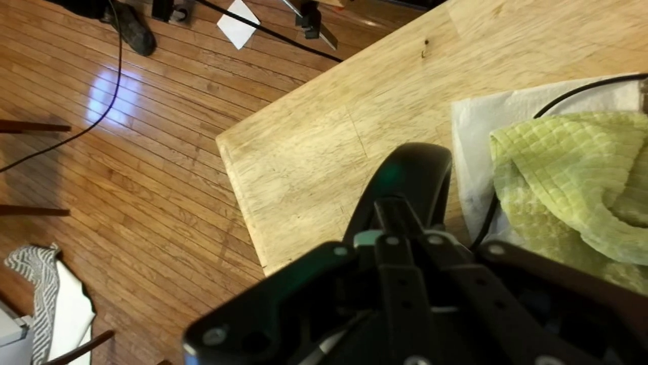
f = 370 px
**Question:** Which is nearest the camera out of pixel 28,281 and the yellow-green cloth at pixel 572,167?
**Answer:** The yellow-green cloth at pixel 572,167.

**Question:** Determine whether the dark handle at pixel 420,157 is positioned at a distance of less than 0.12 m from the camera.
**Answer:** No.

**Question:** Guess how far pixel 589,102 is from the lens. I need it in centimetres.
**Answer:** Approximately 30.5 cm.

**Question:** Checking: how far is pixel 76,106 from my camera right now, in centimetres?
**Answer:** Approximately 195.3 cm.

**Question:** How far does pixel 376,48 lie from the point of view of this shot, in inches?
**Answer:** Approximately 15.0 in.

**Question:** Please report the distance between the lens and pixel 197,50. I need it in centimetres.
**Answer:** Approximately 161.9 cm.

